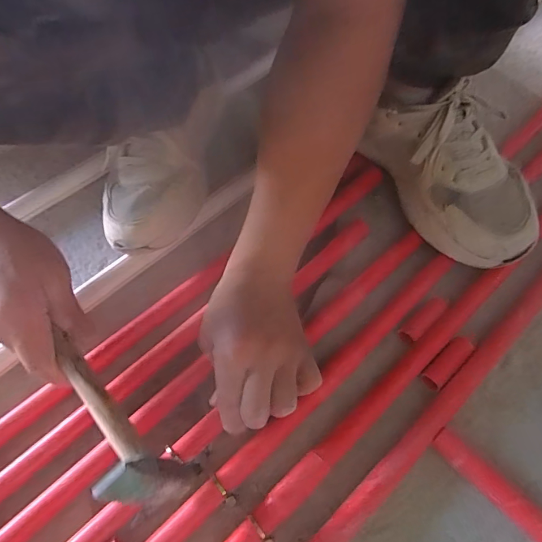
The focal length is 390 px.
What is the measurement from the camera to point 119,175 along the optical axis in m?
0.44

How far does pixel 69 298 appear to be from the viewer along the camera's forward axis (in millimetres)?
334

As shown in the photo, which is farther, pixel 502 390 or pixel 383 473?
pixel 502 390

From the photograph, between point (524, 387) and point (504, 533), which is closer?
point (504, 533)

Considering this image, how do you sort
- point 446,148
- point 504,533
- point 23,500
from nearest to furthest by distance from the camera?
point 504,533 < point 23,500 < point 446,148

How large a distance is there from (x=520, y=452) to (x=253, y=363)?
0.788 ft

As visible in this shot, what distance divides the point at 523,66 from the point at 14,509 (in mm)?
842

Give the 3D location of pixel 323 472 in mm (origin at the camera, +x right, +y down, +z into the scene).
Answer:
(42, 160, 304)

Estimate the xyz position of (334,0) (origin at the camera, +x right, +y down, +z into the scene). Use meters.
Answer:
(0.041, -0.169, 0.254)

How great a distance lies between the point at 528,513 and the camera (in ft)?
0.95

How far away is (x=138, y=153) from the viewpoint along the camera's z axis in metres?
0.43

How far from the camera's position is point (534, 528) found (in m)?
0.28

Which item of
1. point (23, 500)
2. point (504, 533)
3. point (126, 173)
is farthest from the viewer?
point (126, 173)

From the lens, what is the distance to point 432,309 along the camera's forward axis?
382 millimetres

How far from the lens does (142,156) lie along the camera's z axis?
0.42 m

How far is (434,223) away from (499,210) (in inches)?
2.27

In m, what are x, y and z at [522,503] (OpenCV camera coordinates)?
(0.199, 0.184, 0.292)

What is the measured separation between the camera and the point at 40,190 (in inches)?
18.75

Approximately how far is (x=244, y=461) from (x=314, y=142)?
26.7cm

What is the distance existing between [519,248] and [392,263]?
117 mm

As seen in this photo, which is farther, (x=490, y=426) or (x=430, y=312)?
(x=430, y=312)

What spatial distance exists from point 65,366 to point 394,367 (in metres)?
0.28

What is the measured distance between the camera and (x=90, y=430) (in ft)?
1.15
